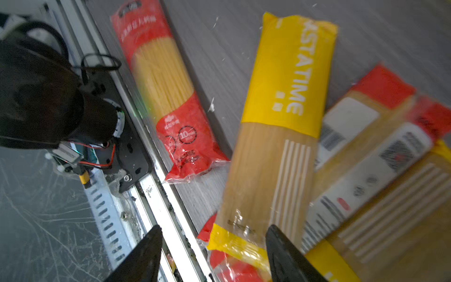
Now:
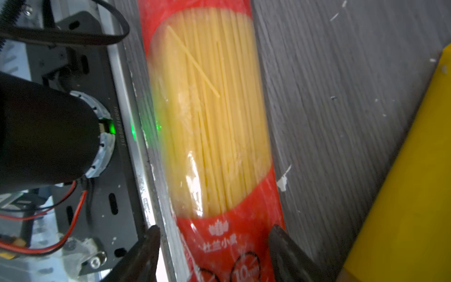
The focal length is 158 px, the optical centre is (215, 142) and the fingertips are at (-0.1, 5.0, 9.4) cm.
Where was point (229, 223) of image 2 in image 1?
[174, 115]
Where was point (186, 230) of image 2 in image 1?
[157, 125]
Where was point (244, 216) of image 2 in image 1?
[181, 112]
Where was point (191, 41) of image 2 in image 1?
[147, 56]
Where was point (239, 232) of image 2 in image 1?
[180, 118]
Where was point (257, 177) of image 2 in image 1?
[186, 97]
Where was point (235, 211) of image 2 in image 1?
[176, 110]
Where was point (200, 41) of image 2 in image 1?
[150, 54]
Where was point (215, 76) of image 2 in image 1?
[160, 64]
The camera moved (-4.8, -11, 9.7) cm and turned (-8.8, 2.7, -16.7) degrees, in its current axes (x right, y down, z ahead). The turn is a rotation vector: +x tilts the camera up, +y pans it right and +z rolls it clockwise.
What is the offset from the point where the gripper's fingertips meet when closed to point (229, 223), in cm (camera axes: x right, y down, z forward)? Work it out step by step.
Match in image 1: (174, 115)
Lens distortion: small
Without the rotation = (174, 115) rotated by (8.8, -2.7, 16.7) degrees = (178, 76)
Disparity in y = 76 - 223 = -147 px
Pixels from centre = 76 - 142 = -66 px
Depth = (focal length * move down - pixels from centre * move ahead) / disparity = (158 * (-11) - (-66) * 9.7) / (-147) = (-1738 - (-640.2)) / (-147) = -1097.8 / (-147) = 7.5 cm
Right of the camera ~ 0.6 cm
Down from the camera ~ 3.6 cm
From the fingertips = (right, down, depth) - fingertips = (0.6, 3.6, 7.5) - (-0.1, 5.0, 9.4) = (0.7, -1.4, -1.9) cm
Would closing now pinch that exact spot? no
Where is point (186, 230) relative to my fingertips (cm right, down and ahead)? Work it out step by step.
Match in image 1: (157, 125)
Lens distortion: small
Without the rotation = (157, 125) rotated by (8.8, -2.7, 16.7) degrees = (158, 81)
Disparity in y = 81 - 230 = -149 px
Pixels from centre = 81 - 142 = -61 px
Depth = (focal length * move down - pixels from centre * move ahead) / disparity = (158 * (-11) - (-61) * 9.7) / (-149) = (-1738 - (-591.7)) / (-149) = -1146.3 / (-149) = 7.7 cm
Right of the camera ~ -1.4 cm
Down from the camera ~ 4.0 cm
From the fingertips = (right, down, depth) - fingertips = (-1.4, 4.0, 7.7) - (-0.1, 5.0, 9.4) = (-1.3, -1.0, -1.7) cm
Would closing now pinch that exact spot? maybe
